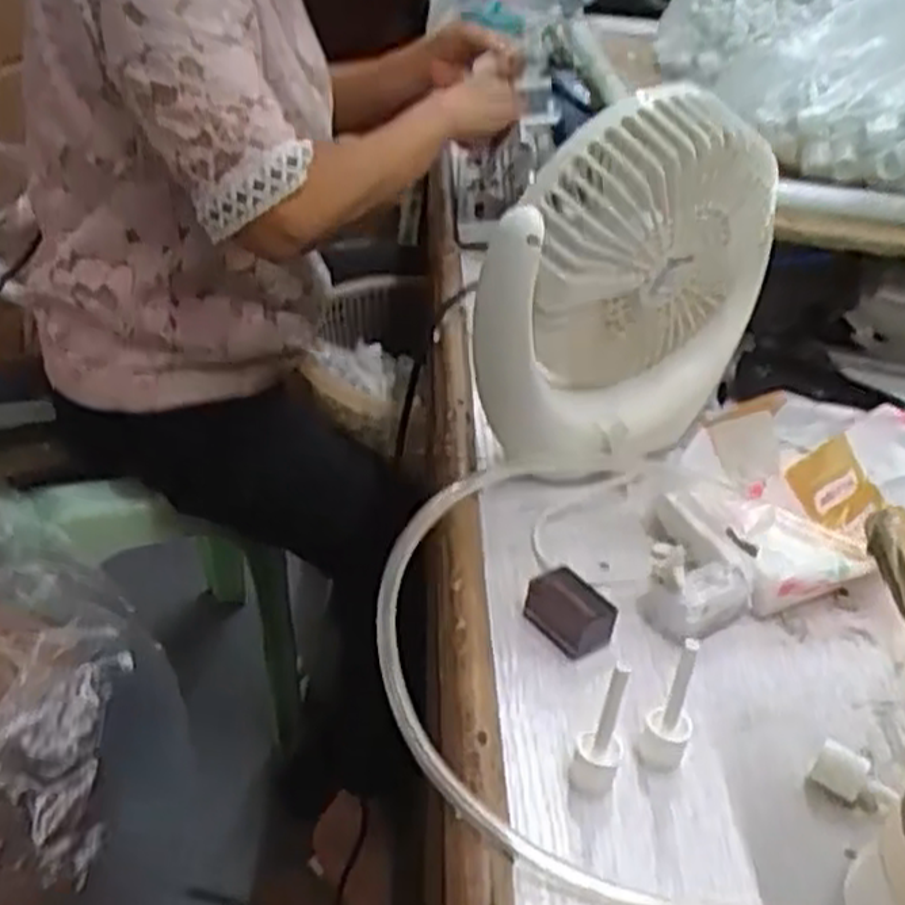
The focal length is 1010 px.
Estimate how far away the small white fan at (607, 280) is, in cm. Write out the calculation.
Opposite edges: (706, 89), (530, 470)
Physical size ≈ 23.0 cm
Apparent size = √((706 - 530)² + (470 - 89)²) = 420 px
Distance = focal length · physical size / apparent size = 1010 · 23.0 / 420 = 55.3 cm
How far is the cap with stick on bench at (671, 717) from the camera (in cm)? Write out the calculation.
Opposite edges: (698, 640), (652, 769)
Physical size ≈ 5.5 cm
Apparent size = √((698 - 652)² + (769 - 640)²) = 137 px
Distance = focal length · physical size / apparent size = 1010 · 5.5 / 137 = 40.5 cm
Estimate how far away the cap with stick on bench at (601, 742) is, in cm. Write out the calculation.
Opposite edges: (619, 661), (586, 794)
Physical size ≈ 5.3 cm
Apparent size = √((619 - 586)² + (794 - 661)²) = 137 px
Distance = focal length · physical size / apparent size = 1010 · 5.3 / 137 = 39.1 cm
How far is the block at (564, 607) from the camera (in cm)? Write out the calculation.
Opposite edges: (533, 577), (604, 645)
Physical size ≈ 4.7 cm
Apparent size = √((604 - 533)² + (645 - 577)²) = 98 px
Distance = focal length · physical size / apparent size = 1010 · 4.7 / 98 = 48.4 cm
